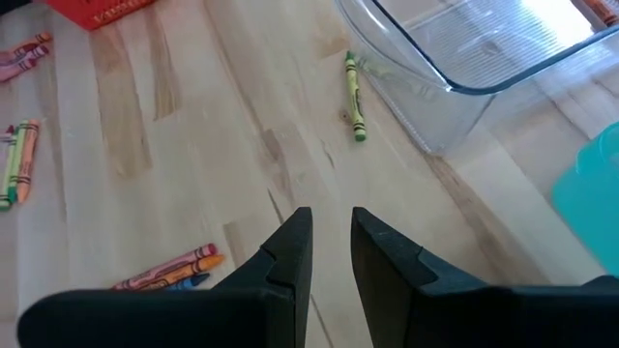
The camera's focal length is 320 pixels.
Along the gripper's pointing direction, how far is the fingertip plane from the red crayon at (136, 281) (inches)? Looks like 3.7 inches.
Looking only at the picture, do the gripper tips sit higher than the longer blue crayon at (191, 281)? Yes.
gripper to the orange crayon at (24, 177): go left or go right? Left, that's it.
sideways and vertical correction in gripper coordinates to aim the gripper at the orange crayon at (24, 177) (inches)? The sideways and vertical offset from the gripper's axis to the orange crayon at (24, 177) is 11.0 inches left and 2.1 inches down.
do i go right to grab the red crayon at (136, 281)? no
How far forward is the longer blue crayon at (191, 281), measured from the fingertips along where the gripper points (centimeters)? The longer blue crayon at (191, 281): 8.9 centimeters.
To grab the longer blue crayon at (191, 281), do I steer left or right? Left for the longer blue crayon at (191, 281).
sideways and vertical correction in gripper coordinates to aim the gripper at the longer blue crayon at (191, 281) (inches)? The gripper should go 3.7 inches left and 3.9 inches down.
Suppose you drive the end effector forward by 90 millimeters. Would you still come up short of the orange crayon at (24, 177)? yes
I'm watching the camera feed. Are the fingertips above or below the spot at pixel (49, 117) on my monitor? The fingertips appear below the spot at pixel (49, 117) in the frame.
